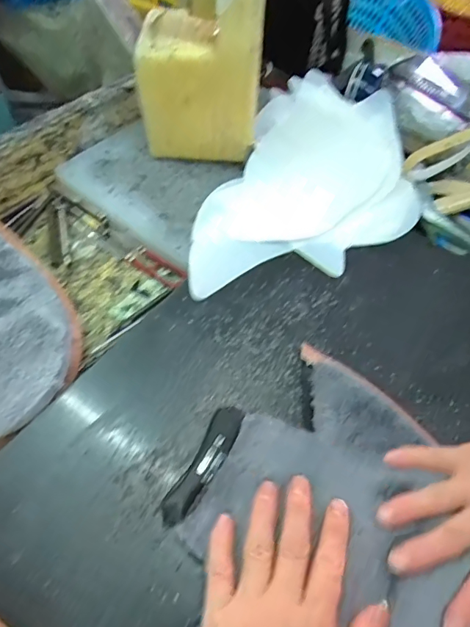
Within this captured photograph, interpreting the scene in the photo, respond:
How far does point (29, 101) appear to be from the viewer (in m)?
1.22

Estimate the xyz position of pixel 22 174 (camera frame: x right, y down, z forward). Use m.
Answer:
(-0.223, -0.146, 0.476)

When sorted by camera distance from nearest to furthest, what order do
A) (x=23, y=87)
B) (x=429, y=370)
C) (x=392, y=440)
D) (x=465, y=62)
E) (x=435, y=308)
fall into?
(x=392, y=440) < (x=429, y=370) < (x=435, y=308) < (x=465, y=62) < (x=23, y=87)

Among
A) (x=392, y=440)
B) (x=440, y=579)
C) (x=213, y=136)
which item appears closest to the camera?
(x=440, y=579)

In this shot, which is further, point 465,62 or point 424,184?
point 465,62

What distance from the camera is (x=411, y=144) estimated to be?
1.697ft

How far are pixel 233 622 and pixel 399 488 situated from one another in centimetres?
14.1

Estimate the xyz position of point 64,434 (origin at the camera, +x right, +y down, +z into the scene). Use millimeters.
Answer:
(-125, 88, 332)

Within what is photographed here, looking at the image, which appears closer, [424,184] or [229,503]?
[229,503]

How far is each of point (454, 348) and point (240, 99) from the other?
1.011 ft

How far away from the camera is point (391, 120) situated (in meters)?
0.52

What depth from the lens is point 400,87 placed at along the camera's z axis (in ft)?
1.77

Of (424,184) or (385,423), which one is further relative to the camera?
(424,184)

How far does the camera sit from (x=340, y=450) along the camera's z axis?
0.32m

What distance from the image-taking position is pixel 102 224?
48.3 cm

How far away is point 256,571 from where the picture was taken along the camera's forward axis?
0.26 m

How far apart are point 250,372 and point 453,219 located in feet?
0.94

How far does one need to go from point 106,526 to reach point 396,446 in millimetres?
209

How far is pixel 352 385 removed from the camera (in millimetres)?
349

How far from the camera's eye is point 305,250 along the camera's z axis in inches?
17.64

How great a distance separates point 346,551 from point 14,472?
9.01 inches

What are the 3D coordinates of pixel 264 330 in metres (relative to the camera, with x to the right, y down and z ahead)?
(0.025, 0.015, 0.395)

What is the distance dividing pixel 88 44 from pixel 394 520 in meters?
1.41
